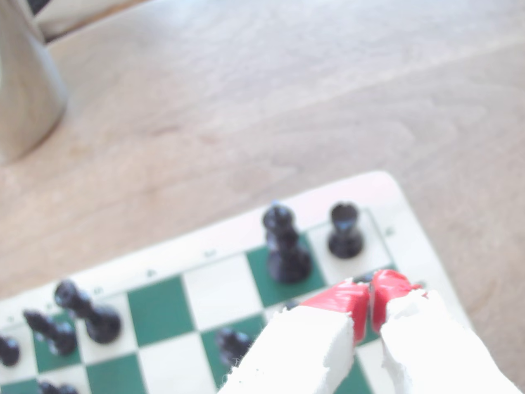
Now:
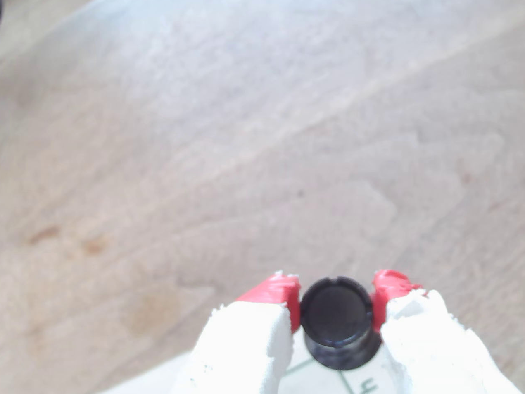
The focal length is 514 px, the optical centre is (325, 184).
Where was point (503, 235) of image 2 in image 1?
[480, 162]
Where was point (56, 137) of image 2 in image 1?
[177, 70]
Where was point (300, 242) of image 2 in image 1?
[355, 149]
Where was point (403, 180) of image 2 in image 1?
[421, 123]
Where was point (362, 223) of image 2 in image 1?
[394, 143]
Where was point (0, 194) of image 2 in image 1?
[123, 103]
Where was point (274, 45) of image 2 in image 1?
[345, 36]
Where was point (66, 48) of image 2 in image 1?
[181, 13]
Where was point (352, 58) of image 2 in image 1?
[396, 51]
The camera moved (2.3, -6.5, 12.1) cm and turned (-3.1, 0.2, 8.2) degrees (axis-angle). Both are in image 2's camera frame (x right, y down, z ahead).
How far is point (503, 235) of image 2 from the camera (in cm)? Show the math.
Same point in image 1: (480, 162)
Lens distortion: too large to triangulate
Estimated depth ≈ 19.1 cm
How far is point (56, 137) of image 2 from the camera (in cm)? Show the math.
Same point in image 1: (177, 70)
Lens distortion: too large to triangulate
Estimated depth ≈ 25.3 cm
